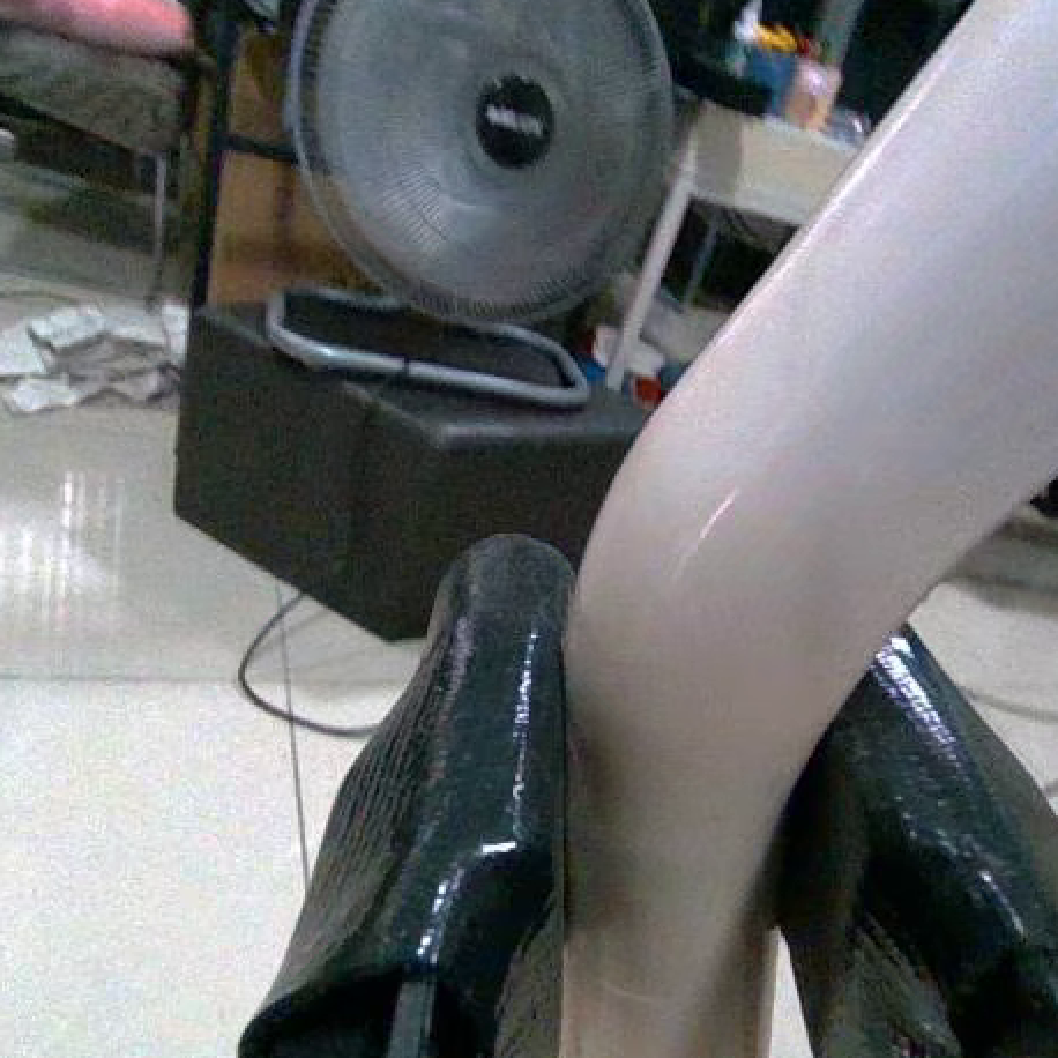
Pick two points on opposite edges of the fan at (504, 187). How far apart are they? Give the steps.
True size ≈ 39.2 cm
Opposite edges: (301, 170), (653, 200)
Size in pixels = sqrt((653 - 301)^2 + (200 - 170)^2) = 353 px
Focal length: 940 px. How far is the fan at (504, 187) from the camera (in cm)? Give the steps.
Depth = focal length * true size / size in pixels = 940 * 39.2 / 353 = 104.4 cm
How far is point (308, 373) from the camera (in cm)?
100.9
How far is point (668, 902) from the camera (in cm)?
7.1
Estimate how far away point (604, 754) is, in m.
0.069
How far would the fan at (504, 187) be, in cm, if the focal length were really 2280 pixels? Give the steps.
Depth = focal length * true size / size in pixels = 2280 * 39.2 / 353 = 253.2 cm
